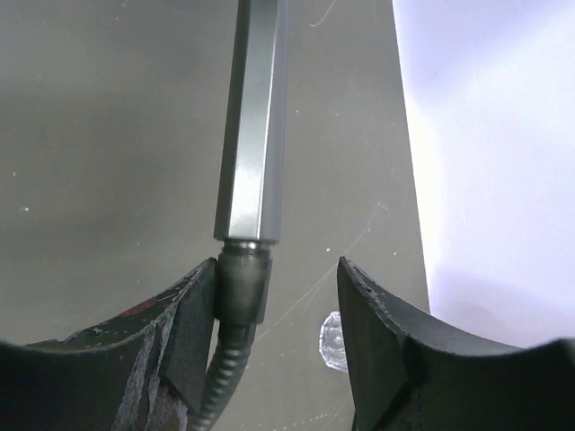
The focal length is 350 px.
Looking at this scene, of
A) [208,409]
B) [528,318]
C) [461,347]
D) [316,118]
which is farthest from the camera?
[528,318]

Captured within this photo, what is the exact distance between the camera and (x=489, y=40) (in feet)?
1.902

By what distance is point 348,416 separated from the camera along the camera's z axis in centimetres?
44.1

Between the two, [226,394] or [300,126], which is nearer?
[226,394]

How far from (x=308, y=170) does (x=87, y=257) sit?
257 mm

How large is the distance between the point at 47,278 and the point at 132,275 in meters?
0.053

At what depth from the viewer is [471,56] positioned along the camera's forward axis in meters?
0.599

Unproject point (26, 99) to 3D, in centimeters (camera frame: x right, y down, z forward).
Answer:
(-15.9, -7.3, 21.2)

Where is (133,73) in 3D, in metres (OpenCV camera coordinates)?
(-0.117, -0.110, 0.265)

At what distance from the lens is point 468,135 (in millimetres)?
619

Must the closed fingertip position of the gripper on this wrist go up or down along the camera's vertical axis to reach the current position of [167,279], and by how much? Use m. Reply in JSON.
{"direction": "down", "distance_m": 0.028}

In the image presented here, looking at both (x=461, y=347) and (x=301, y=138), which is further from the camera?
(x=301, y=138)

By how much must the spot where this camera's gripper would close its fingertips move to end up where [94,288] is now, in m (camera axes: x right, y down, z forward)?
(-0.125, 0.027, 0.084)

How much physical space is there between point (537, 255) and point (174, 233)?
58.9cm

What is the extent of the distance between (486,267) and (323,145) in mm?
406

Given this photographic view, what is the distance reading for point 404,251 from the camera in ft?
1.978

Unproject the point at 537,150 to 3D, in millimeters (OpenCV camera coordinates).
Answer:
(402, -109, 558)

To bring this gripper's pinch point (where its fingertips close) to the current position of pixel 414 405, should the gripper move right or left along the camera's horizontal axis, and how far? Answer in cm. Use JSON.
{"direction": "right", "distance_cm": 2.7}

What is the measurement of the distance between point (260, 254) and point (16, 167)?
172 mm

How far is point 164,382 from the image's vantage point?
3.07 inches

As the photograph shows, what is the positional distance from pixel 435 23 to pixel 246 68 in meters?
0.636

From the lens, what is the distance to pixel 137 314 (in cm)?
8.7

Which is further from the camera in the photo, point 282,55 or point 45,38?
point 45,38

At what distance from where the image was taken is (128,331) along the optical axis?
0.247 feet

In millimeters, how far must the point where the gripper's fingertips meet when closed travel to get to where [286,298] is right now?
232

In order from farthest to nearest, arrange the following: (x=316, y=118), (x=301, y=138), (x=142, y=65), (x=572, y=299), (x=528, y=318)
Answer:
1. (x=528, y=318)
2. (x=572, y=299)
3. (x=316, y=118)
4. (x=301, y=138)
5. (x=142, y=65)

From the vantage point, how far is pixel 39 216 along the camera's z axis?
213 millimetres
